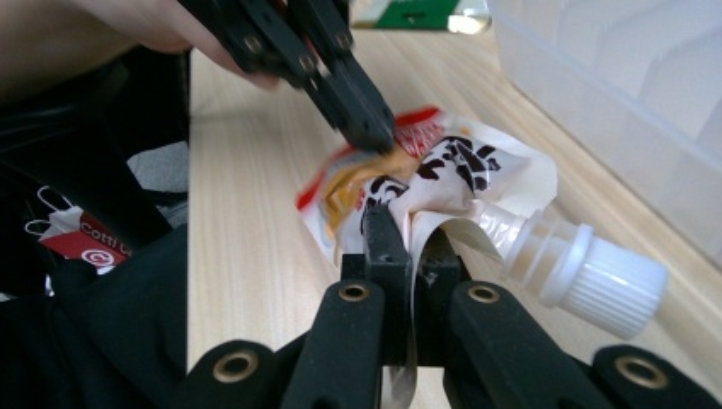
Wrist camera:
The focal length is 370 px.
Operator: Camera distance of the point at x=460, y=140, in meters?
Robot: About 0.123 m.
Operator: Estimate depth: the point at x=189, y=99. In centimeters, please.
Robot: About 36.2 cm.
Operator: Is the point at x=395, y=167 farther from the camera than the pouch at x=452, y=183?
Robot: Yes.
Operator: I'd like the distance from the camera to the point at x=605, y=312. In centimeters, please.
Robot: About 7.9 cm.
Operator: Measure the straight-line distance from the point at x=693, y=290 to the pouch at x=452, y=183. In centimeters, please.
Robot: About 11.0 cm.
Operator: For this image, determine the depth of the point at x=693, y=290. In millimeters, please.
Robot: About 137 mm.
